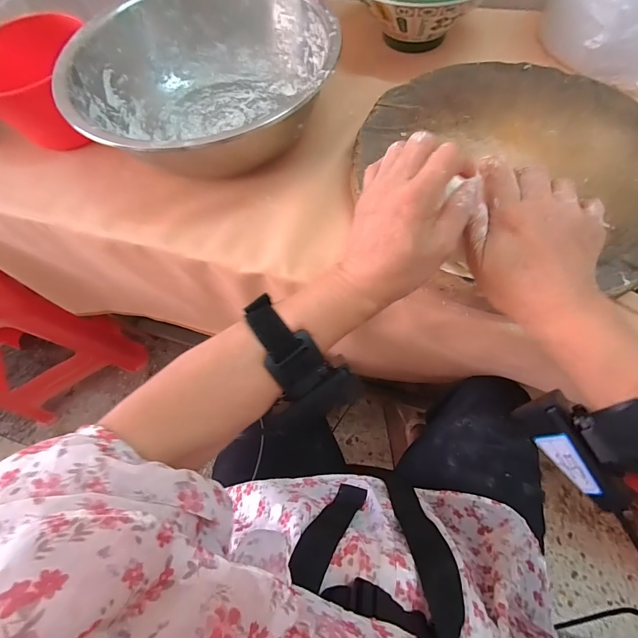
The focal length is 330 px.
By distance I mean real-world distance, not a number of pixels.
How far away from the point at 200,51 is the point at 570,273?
614 mm

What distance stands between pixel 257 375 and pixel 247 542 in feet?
0.318

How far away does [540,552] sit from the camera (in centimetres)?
39.0

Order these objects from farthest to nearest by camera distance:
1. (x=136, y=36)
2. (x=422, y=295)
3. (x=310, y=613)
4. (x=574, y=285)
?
(x=136, y=36), (x=422, y=295), (x=574, y=285), (x=310, y=613)

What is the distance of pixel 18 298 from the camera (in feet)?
2.470

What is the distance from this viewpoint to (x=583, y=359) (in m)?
0.203

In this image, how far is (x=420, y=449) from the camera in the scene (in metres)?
0.498

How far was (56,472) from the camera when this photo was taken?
156mm

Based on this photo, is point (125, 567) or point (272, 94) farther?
point (272, 94)

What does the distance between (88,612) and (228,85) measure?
0.628 meters

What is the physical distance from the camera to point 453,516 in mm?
402

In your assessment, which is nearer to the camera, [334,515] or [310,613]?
[310,613]

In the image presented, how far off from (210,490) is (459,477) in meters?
0.367

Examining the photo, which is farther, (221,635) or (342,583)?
(342,583)

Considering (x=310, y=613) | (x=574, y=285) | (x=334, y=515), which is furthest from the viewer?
(x=334, y=515)

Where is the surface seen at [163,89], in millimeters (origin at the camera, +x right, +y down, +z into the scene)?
(-244, -362, 510)

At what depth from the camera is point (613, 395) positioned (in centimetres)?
19.0

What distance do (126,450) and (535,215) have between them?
0.292 m

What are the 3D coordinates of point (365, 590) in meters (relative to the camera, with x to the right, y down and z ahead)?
(0.033, 0.187, 0.239)

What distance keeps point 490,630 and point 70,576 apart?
28.2cm

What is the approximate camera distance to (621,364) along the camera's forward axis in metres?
0.189

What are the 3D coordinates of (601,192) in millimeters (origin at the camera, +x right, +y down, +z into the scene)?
(301, -135, 343)

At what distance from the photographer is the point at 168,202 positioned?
0.449m
